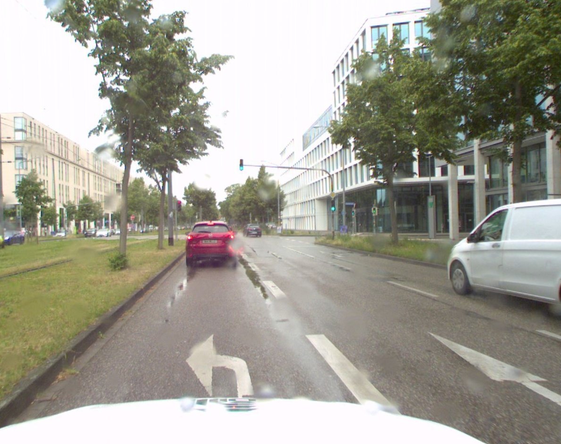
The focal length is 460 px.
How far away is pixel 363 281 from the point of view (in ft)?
41.1

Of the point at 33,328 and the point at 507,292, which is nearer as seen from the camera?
the point at 33,328

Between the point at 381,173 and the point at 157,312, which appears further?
the point at 381,173

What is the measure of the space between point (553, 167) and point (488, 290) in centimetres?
2480

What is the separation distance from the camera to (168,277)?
43.0 feet

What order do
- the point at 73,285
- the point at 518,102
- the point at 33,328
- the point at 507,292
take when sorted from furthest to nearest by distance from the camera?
the point at 518,102, the point at 73,285, the point at 507,292, the point at 33,328

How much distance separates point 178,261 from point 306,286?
867 centimetres

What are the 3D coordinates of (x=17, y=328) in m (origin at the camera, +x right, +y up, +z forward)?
(-3.42, -1.36, 5.46)

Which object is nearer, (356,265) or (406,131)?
(356,265)

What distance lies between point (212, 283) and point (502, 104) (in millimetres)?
10728

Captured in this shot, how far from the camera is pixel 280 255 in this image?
21.9 metres

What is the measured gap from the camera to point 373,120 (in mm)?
23125

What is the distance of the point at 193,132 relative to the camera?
995 inches

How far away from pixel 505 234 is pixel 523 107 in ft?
25.8

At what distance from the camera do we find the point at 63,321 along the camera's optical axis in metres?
5.96

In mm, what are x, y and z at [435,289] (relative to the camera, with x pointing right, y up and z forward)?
(3336, -1495, 10906)

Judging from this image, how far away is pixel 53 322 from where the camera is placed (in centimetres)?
594

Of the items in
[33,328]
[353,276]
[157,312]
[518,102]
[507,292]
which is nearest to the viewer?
[33,328]

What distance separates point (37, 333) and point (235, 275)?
8.38m

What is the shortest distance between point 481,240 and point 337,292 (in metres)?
2.95

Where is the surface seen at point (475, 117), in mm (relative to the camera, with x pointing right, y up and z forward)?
(6577, 3564, 17181)

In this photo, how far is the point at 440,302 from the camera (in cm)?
896

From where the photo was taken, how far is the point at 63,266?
15179 millimetres
